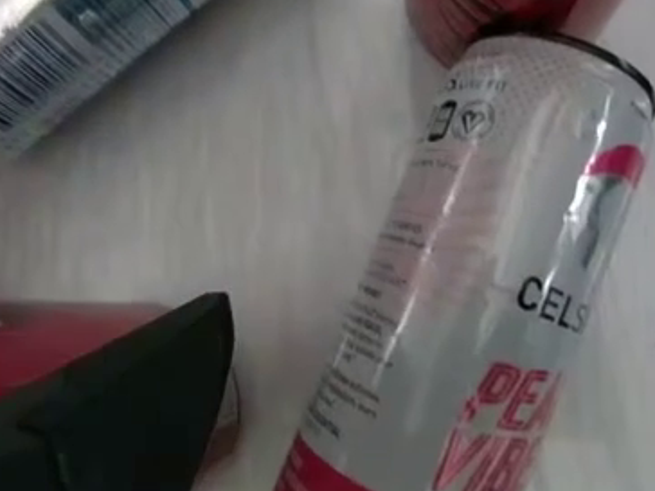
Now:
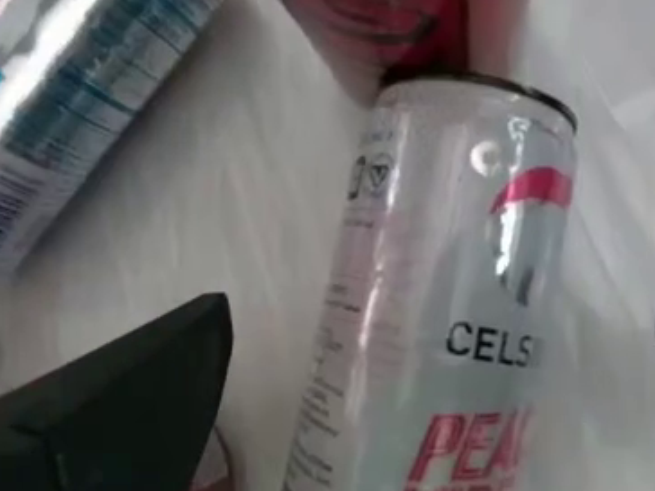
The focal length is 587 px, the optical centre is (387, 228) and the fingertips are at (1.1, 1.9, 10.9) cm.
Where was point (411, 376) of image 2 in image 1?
[474, 322]
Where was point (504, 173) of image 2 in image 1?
[592, 142]
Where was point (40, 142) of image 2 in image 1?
[96, 15]
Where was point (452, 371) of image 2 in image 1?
[518, 324]
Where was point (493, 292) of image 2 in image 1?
[566, 255]
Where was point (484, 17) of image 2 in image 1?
out of view
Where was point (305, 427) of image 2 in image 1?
[348, 356]
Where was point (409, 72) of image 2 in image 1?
[515, 26]
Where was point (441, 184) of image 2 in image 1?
[533, 141]
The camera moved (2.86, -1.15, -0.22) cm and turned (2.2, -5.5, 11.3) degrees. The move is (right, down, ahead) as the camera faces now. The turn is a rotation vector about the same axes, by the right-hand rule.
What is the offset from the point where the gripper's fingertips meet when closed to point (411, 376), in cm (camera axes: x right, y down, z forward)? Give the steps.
In image 1: (474, 322)
Lens distortion: small
Without the rotation = (474, 322) rotated by (-2.2, 5.5, -11.3) degrees = (553, 322)
Parallax in x = 553 - 411 = 142 px
Pixels from centre = 553 - 387 = 166 px
Depth = (focal length × move right - pixels from centre × move ahead) / parallax = (587 × 2.86 - 166 × (-0.22)) / 142 = (1678.82 - (-36.52)) / 142 = 1715.34 / 142 = 12.1 cm
Right of the camera = (x - centre x) × depth / focal length = (411 - 387) × 12.1 / 587 = 0.5 cm
Down from the camera = (y - centre y) × depth / focal length = (376 - 228) × 12.1 / 587 = 3.1 cm
Offset = (right, down, depth) - fingertips = (0.5, 3.1, 12.1) - (1.1, 1.9, 10.9) = (-0.6, 1.2, 1.2) cm
Is that point where the fingertips would close? maybe
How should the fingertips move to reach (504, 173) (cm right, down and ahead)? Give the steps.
In image 1: (592, 142)
Lens distortion: small
Without the rotation = (592, 142) rotated by (-2.2, 5.5, -11.3) degrees = (636, 117)
Parallax in x = 636 - 504 = 132 px
Pixels from centre = 636 - 387 = 249 px
Depth = (focal length × move right - pixels from centre × move ahead) / parallax = (587 × 2.86 - 249 × (-0.22)) / 132 = (1678.82 - (-54.78)) / 132 = 1733.6 / 132 = 13.1 cm
Right of the camera = (x - centre x) × depth / focal length = (504 - 387) × 13.1 / 587 = 2.6 cm
Down from the camera = (y - centre y) × depth / focal length = (173 - 228) × 13.1 / 587 = -1.2 cm
Offset = (right, down, depth) - fingertips = (2.6, -1.2, 13.1) - (1.1, 1.9, 10.9) = (1.5, -3.1, 2.2) cm
Is that point where the fingertips would close? no
